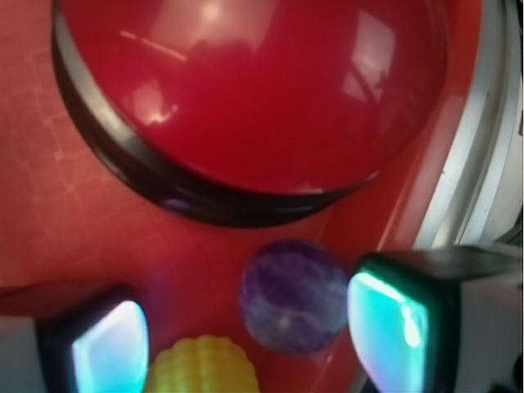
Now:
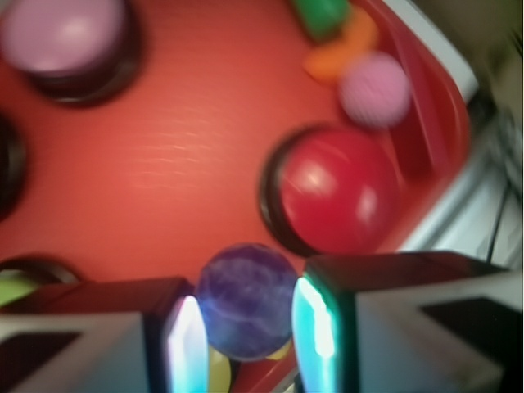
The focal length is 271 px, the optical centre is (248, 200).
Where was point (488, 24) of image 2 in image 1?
out of view
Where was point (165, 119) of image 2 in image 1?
out of view
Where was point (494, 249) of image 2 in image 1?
out of view
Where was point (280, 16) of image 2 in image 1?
out of view
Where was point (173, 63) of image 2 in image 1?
out of view
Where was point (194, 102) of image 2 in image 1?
out of view
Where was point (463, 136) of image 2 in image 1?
out of view
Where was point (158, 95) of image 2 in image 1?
out of view
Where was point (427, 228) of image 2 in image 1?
[484, 86]
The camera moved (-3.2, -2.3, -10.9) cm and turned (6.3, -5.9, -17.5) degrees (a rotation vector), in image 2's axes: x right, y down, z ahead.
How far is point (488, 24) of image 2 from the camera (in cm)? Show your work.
Same point in image 1: out of view, so can't triangulate
Depth ≈ 18.6 cm
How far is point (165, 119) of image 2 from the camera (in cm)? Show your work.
Same point in image 1: out of view, so can't triangulate
Depth ≈ 17.3 cm
